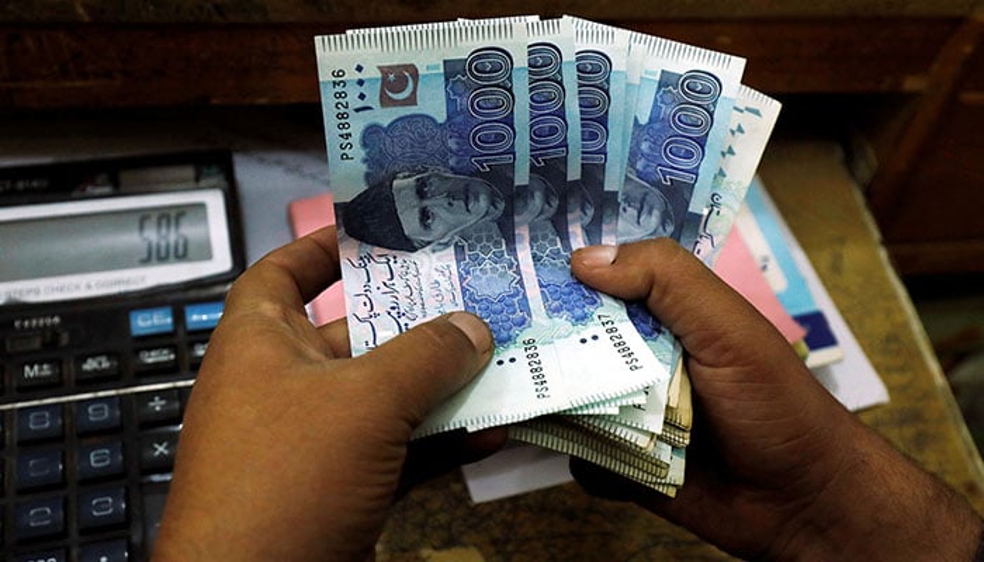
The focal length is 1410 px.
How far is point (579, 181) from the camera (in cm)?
47.3
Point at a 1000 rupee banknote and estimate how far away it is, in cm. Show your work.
Pixel: (447, 211)
Opposite edges: (383, 34), (523, 416)
Size in pixels = √((523 - 383)² + (416 - 34)²) = 407 px
Real size ≈ 13.2 cm
Depth = focal length · real size / size in pixels = 1410 · 13.2 / 407 = 45.7 cm
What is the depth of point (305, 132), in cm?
59.2
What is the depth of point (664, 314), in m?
0.458
